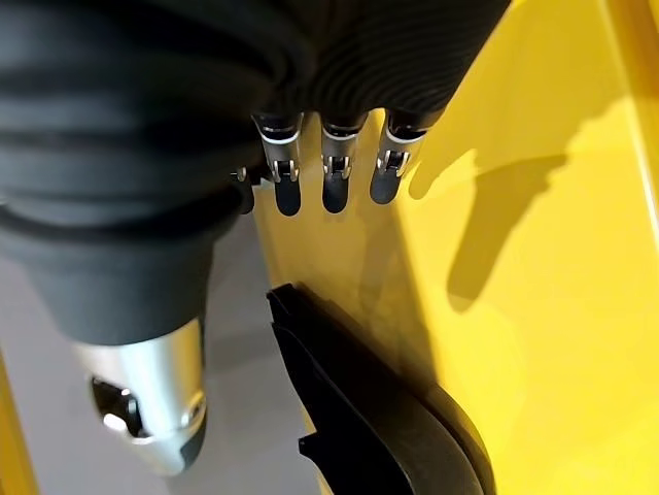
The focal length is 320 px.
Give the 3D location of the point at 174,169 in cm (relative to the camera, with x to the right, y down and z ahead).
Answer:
(-2.0, -1.3, 4.6)

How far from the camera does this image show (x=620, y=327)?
0.362 ft

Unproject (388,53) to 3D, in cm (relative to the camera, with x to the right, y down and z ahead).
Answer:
(1.5, -4.1, 6.4)

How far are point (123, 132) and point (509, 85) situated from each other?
13.5cm

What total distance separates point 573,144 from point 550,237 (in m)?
0.033

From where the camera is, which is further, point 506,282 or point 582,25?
point 506,282

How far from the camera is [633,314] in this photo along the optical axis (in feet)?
0.348

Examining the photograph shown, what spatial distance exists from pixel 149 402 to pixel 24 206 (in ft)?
0.189

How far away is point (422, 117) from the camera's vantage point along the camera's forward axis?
96mm

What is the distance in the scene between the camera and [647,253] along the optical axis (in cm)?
10.0

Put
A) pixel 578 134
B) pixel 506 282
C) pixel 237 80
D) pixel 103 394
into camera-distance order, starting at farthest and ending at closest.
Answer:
pixel 506 282
pixel 578 134
pixel 103 394
pixel 237 80

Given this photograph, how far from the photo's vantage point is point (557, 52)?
0.107 metres

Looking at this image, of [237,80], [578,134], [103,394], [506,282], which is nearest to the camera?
[237,80]

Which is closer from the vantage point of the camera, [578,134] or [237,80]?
[237,80]

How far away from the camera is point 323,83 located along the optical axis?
6.8cm

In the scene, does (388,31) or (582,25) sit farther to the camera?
(582,25)

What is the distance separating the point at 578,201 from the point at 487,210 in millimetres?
32

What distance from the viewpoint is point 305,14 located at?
0.050 meters

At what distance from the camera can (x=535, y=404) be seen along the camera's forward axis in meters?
0.140

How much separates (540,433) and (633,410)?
0.039 m

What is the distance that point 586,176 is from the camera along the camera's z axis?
0.109 metres

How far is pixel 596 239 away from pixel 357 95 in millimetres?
98

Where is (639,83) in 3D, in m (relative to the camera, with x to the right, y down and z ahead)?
(0.094, -0.052, 0.092)
